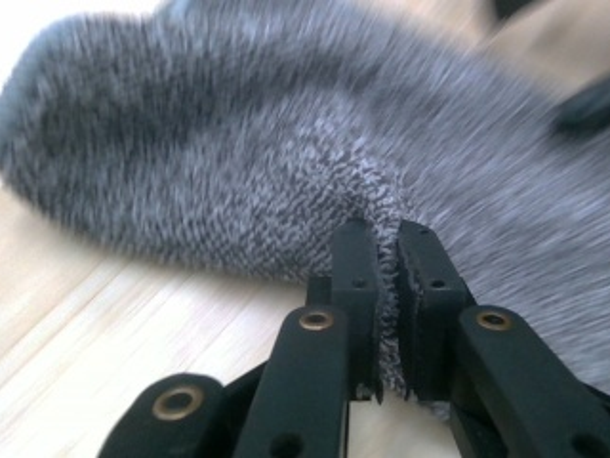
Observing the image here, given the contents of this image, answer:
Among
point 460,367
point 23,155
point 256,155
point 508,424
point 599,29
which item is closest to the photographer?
point 508,424

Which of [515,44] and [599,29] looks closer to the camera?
[515,44]

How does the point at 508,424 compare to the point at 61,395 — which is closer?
the point at 508,424

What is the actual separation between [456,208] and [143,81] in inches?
3.65

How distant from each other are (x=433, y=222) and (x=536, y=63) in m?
0.131

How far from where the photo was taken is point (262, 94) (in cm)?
12.7

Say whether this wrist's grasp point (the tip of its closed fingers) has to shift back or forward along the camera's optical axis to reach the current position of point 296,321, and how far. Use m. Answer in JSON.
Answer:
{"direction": "back", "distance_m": 0.041}

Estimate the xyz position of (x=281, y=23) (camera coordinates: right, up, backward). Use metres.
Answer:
(-0.007, 0.066, -0.134)

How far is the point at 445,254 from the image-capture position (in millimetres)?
84

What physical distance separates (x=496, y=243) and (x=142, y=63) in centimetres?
10.5

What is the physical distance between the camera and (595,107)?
13.2 centimetres

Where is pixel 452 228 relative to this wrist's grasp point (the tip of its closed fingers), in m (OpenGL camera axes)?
(0.023, 0.007, -0.007)

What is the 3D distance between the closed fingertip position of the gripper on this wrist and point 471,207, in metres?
0.037

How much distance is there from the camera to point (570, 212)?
0.129 metres

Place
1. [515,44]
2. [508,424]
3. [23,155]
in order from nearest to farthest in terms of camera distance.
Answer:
[508,424], [23,155], [515,44]

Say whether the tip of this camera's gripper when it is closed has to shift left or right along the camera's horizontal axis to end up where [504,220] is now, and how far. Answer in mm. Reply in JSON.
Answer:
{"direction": "right", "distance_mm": 41}

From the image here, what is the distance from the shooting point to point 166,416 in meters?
0.056

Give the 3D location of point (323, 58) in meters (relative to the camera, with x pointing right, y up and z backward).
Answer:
(0.006, 0.058, -0.141)

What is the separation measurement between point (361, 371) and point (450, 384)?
0.017 metres

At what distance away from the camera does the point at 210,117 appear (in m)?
0.117

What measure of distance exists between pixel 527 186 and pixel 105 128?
0.417ft

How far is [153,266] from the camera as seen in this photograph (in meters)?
0.105

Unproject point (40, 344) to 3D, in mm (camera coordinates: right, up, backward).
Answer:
(-64, -28, -106)

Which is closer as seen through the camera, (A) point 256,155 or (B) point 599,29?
(A) point 256,155

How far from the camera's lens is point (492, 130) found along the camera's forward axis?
149mm

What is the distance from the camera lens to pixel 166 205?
0.101 m

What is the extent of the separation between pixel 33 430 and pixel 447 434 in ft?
0.315
